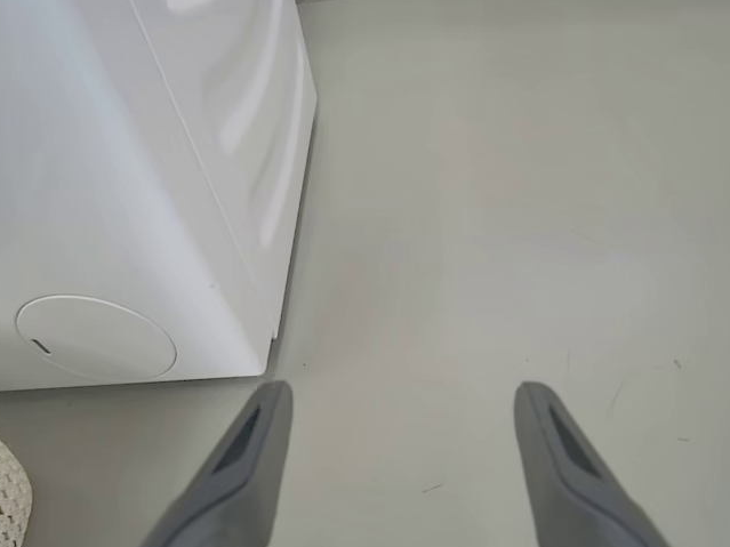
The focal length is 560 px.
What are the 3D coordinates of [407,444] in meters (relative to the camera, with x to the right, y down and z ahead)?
(0.029, 0.121, 0.392)

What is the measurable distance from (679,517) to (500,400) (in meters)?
0.13

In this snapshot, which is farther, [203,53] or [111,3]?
[203,53]

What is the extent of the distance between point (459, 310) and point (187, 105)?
0.853ft

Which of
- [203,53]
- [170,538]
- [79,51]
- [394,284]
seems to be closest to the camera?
[170,538]

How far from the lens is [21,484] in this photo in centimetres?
38.4

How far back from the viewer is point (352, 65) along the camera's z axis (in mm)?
782

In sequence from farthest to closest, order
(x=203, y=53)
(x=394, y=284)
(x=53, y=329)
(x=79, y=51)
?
(x=394, y=284), (x=53, y=329), (x=203, y=53), (x=79, y=51)

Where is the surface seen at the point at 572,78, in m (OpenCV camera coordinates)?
(0.246, -0.231, 0.676)

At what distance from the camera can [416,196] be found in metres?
0.57

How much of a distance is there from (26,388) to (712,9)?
89.5 cm

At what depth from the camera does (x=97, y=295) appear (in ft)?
1.22

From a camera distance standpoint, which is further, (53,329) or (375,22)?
(375,22)

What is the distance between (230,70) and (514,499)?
338mm

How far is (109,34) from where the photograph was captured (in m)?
0.25

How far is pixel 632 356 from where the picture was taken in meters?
0.41

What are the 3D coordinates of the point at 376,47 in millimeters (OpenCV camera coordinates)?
(16, -315, 808)

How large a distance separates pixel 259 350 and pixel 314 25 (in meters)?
0.63

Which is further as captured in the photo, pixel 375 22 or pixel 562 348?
pixel 375 22

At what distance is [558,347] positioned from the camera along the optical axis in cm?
42.5

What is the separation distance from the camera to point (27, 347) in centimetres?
42.1

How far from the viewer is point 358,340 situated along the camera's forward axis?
462mm

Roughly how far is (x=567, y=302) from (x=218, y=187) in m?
0.28
